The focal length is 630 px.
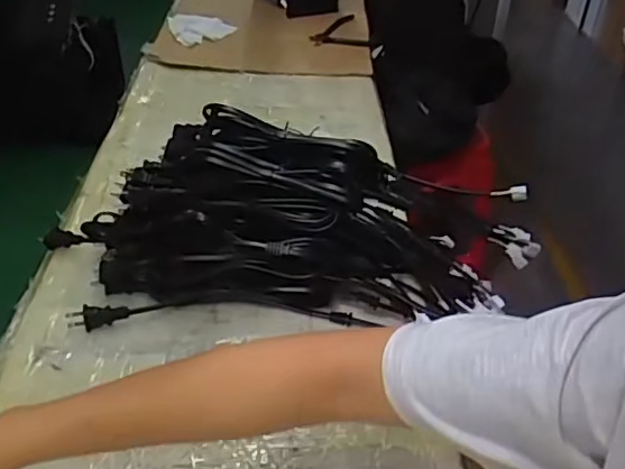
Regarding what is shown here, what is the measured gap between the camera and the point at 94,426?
0.41 m

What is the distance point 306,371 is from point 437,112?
1.16 meters

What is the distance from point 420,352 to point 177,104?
0.78 m

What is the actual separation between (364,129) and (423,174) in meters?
0.57

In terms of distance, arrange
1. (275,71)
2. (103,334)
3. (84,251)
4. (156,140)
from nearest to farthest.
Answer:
(103,334) < (84,251) < (156,140) < (275,71)

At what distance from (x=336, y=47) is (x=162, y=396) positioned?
94.4 centimetres

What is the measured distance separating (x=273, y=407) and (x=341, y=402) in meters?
0.05

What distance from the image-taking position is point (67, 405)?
40.5cm

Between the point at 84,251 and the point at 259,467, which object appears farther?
the point at 84,251

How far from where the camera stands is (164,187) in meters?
0.65

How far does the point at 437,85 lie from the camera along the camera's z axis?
1470mm

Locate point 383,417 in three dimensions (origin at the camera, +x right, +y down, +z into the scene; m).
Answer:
(0.047, 0.123, 0.422)

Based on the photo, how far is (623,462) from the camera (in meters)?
0.32

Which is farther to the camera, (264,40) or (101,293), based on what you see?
(264,40)

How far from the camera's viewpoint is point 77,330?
2.009 feet

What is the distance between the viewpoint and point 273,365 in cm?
43.5

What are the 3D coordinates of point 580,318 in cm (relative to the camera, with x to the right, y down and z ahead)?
(14.8, 4.6, 34.7)

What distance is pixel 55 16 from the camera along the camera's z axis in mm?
905

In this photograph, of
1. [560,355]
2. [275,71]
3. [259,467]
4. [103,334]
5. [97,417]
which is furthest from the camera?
[275,71]

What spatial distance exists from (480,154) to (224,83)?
2.325ft

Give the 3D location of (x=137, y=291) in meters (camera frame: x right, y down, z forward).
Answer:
(-0.184, 0.060, 0.662)

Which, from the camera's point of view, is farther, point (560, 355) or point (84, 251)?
point (84, 251)

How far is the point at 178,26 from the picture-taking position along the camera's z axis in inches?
48.11
